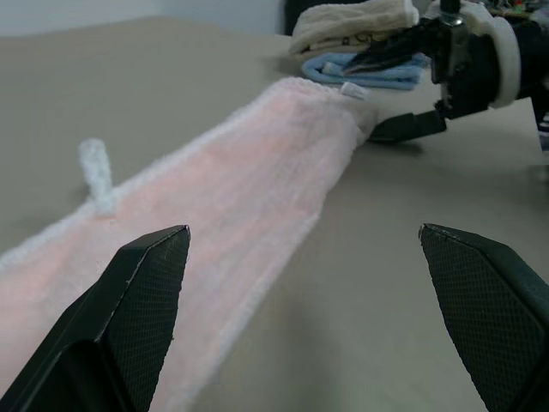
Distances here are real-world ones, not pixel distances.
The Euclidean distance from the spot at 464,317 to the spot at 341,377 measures 7.2 cm.
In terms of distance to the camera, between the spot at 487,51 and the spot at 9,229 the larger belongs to the spot at 487,51.
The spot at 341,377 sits 13.5 cm from the camera.
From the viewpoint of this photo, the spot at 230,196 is 21.7 cm away.
